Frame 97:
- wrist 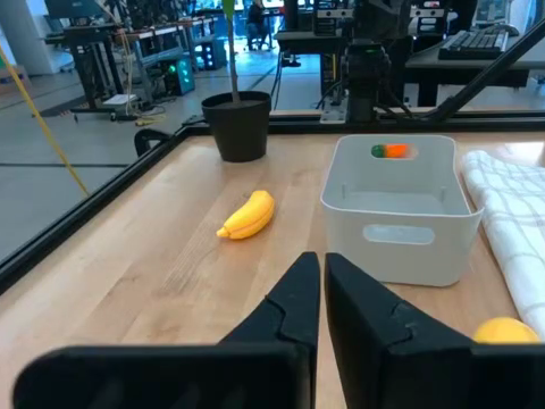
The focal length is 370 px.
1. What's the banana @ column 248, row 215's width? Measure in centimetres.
Roughly 3.7 cm
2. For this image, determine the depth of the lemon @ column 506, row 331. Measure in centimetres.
Roughly 25.3 cm
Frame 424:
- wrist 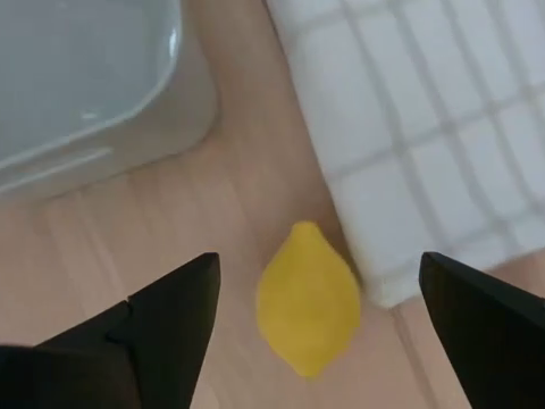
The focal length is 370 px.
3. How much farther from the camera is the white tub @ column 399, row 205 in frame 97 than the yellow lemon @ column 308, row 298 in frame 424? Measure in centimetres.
31.9 cm
